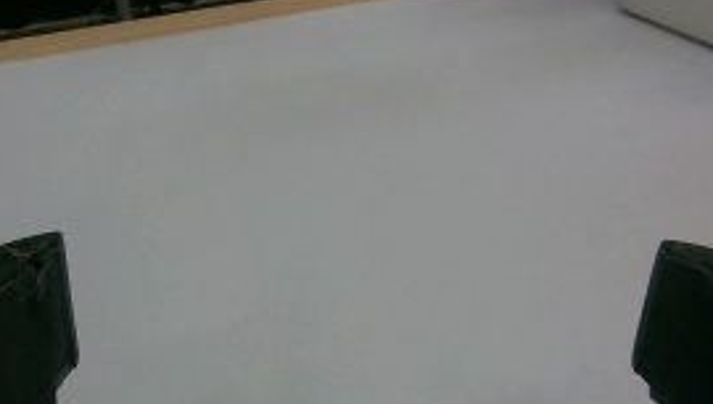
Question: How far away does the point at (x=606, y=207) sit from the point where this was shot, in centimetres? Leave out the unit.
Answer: 28.2

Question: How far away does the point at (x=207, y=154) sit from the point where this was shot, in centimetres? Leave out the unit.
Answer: 29.8

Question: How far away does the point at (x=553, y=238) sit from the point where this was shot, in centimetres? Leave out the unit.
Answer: 26.0

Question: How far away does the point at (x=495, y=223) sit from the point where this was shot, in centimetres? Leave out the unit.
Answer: 26.7

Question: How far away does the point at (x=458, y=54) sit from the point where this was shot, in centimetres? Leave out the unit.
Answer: 41.3

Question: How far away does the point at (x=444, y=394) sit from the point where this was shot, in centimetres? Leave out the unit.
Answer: 19.3

